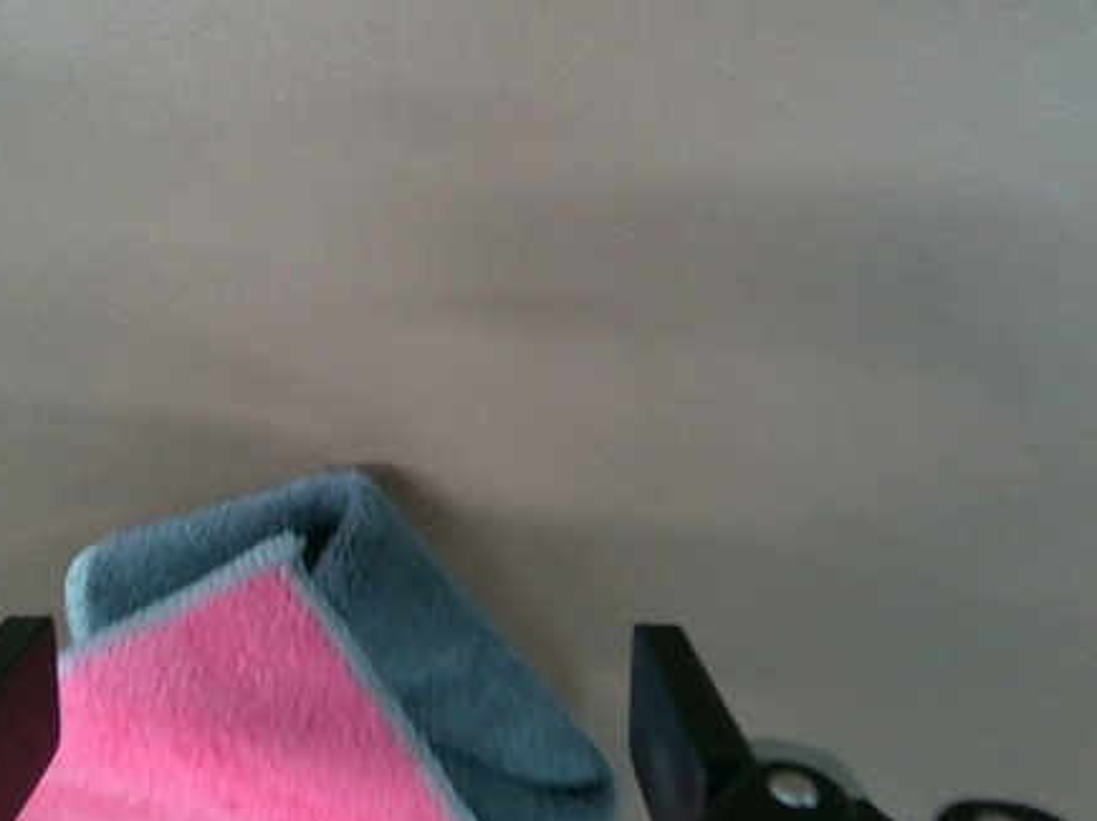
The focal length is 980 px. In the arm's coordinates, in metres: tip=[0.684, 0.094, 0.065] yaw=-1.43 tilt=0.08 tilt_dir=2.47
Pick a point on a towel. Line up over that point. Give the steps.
Towel: at (509, 751)
Going straight down, the gripper lands at: (381, 518)
Gap right in the image ~ 0.028 m
Gap up in the image ~ -0.047 m
Image right, in the arm's axes = (cos(yaw), sin(yaw)) = (cos(-1.43), sin(-1.43)) = (0.140, -0.990)
Image up, in the arm's axes = (-sin(yaw), cos(yaw)) = (0.990, 0.140)
Move = gap right * image right + gap up * image up = 0.028 * (0.140, -0.990) + (-0.047) * (0.990, 0.140) = (-0.043, -0.034) m
Goal = tip + move = (0.684, 0.094) + (-0.043, -0.034) = (0.641, 0.060) m
Length of the move = sqrt((-0.043)**2 + (-0.034)**2) = 0.055 m
Lined up before moving (within 0.02 m)? 0.055 >= 0.02, so no
